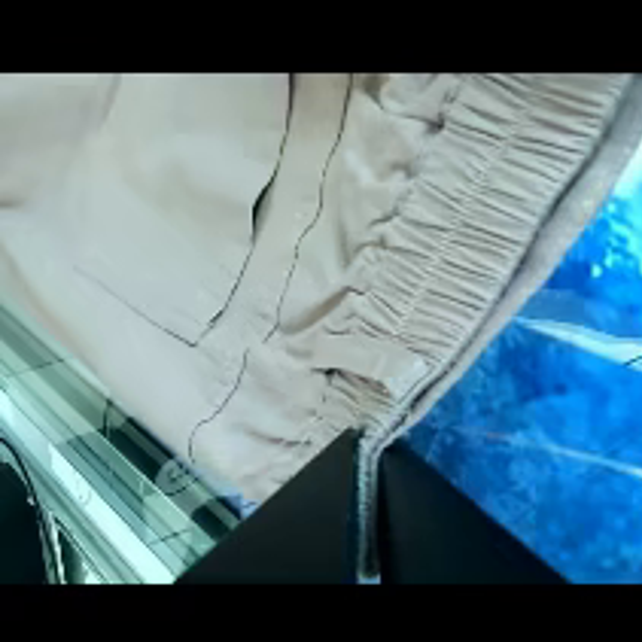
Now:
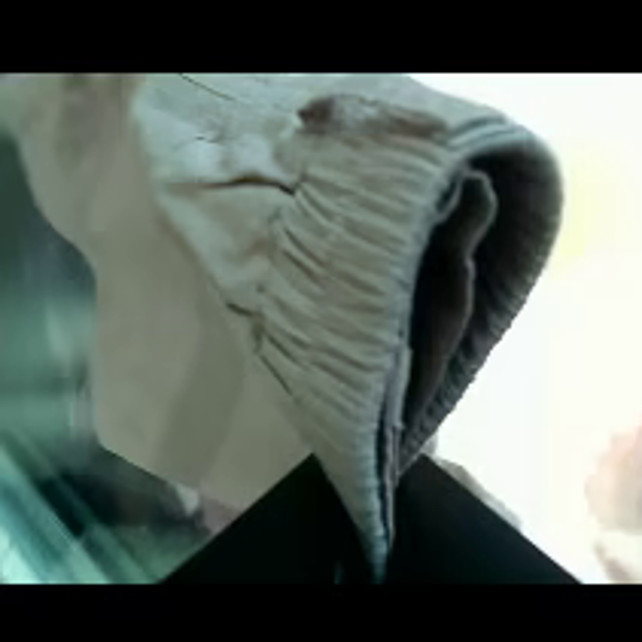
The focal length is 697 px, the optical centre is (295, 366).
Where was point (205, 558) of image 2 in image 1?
on the gripper
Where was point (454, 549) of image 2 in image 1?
on the gripper
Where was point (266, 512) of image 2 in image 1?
on the gripper
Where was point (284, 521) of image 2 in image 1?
on the gripper
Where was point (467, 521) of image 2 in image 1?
on the gripper
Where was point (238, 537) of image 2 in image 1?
on the gripper
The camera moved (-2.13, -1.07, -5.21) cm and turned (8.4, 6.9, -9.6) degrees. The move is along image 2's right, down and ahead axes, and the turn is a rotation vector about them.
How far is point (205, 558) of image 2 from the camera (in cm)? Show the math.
Match in image 1: it moves with the camera, so can't triangulate
Depth ≈ 10.6 cm
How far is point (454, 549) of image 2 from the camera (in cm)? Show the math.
Match in image 1: it moves with the camera, so can't triangulate
Depth ≈ 10.8 cm
